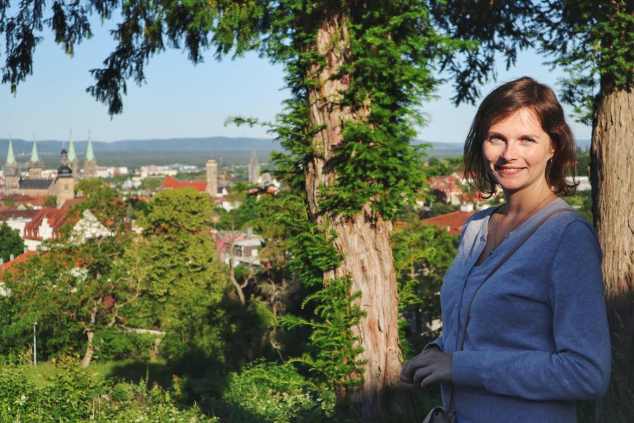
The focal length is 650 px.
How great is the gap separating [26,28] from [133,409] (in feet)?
12.9

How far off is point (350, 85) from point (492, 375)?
11.3 ft

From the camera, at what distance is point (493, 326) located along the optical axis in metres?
1.43

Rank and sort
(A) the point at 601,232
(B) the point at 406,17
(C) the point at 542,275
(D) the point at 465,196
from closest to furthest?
1. (C) the point at 542,275
2. (B) the point at 406,17
3. (A) the point at 601,232
4. (D) the point at 465,196

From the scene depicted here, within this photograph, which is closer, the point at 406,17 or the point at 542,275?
the point at 542,275

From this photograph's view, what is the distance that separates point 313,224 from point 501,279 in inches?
133

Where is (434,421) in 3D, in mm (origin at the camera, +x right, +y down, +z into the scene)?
(276, 493, 1525)

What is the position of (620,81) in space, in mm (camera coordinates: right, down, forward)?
(2361, -1012, 5059)

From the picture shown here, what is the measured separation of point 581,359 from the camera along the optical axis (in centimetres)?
132

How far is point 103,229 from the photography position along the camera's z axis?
26406 mm

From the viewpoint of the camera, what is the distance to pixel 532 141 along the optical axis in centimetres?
150

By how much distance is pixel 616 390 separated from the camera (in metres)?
4.61

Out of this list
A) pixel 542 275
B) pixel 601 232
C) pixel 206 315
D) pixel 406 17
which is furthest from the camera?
pixel 206 315

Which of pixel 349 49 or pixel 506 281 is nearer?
pixel 506 281

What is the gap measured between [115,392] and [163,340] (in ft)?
59.2

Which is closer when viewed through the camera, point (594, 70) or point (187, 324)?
point (594, 70)

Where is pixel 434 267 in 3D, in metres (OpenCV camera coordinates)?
(4.59, 2.20, 25.34)

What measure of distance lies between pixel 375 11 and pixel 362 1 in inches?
11.6

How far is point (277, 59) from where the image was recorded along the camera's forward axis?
194 inches

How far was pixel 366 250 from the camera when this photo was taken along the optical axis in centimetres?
464

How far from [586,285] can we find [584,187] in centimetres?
5495

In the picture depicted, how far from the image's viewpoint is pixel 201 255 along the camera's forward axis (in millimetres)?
31375

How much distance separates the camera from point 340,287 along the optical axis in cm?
458
